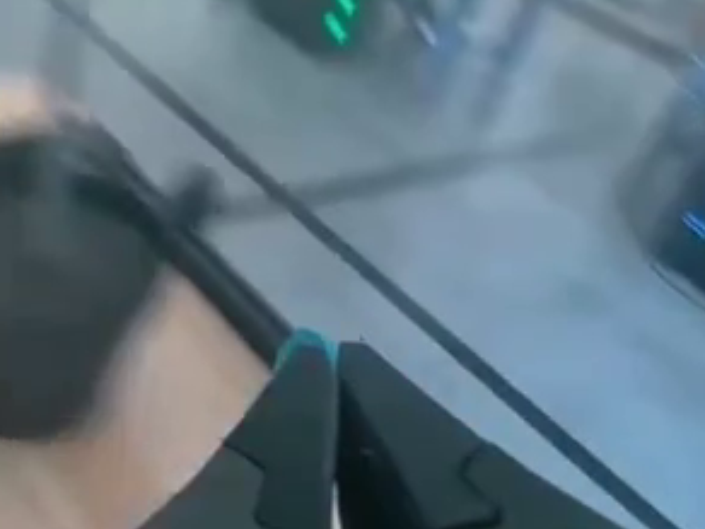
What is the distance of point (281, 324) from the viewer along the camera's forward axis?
49.1 centimetres

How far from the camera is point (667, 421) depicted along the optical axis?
2097 mm

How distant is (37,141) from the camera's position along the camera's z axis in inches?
22.21

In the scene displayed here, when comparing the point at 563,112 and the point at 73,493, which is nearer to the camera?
the point at 73,493

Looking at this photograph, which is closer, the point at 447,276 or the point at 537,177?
the point at 447,276

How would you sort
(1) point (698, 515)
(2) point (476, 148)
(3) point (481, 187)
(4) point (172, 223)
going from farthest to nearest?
(2) point (476, 148)
(3) point (481, 187)
(1) point (698, 515)
(4) point (172, 223)

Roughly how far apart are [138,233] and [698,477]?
1884 millimetres

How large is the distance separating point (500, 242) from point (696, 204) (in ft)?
2.105

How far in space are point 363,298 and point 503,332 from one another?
39.4cm

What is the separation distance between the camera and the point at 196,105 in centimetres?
269.2

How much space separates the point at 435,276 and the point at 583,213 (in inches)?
33.14

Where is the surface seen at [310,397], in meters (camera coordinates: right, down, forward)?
(-0.005, 0.015, 0.091)

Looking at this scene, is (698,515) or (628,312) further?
(628,312)

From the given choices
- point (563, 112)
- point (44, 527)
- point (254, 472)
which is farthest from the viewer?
point (563, 112)

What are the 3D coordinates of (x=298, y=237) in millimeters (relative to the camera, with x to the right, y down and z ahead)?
(-163, -77, 2258)

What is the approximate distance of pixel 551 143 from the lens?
3171mm

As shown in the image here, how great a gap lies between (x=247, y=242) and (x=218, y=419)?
174.9 centimetres

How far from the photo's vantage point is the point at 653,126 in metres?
3.175

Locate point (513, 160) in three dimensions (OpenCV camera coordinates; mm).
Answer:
(580, -386, 3019)

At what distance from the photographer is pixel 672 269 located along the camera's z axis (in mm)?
2800

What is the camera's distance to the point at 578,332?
2.321 meters

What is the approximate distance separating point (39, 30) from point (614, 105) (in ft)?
7.203

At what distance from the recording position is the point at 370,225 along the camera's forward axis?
2424 millimetres
